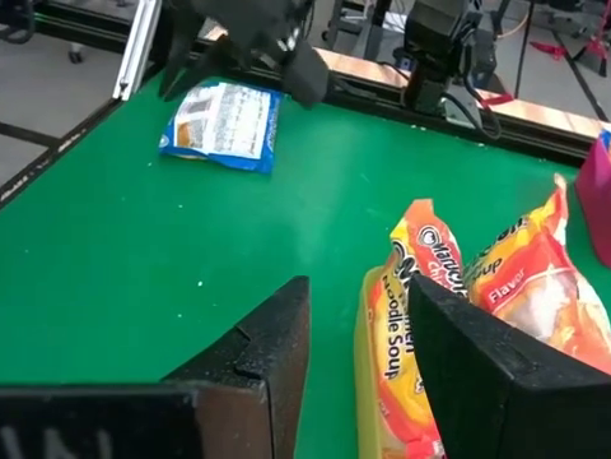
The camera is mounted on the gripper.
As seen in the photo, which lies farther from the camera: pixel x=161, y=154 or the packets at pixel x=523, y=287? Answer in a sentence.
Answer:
My answer is pixel x=161, y=154.
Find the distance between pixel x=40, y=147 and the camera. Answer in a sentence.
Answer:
It's roughly 67.7 inches from the lens.
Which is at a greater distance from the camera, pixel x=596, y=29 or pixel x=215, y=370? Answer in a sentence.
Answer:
That would be pixel x=596, y=29.
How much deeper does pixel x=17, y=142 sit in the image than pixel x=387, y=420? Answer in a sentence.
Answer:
The gap is 59.5 inches.
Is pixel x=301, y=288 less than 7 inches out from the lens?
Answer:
Yep.
